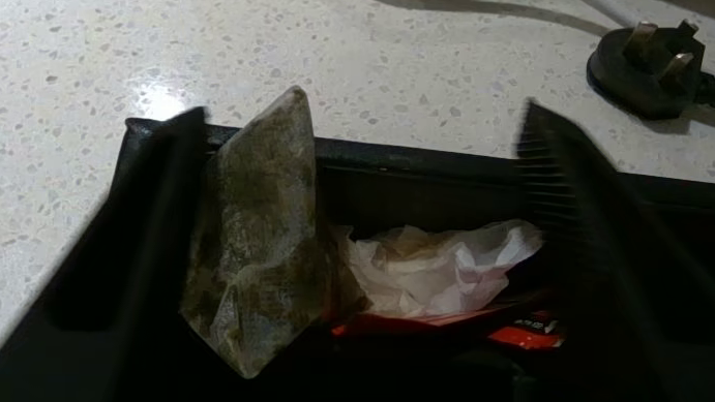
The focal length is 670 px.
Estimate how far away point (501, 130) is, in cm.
24.9
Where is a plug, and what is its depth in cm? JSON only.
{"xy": [644, 66], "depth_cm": 24.9}
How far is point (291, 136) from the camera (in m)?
0.12
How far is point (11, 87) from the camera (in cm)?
24.3
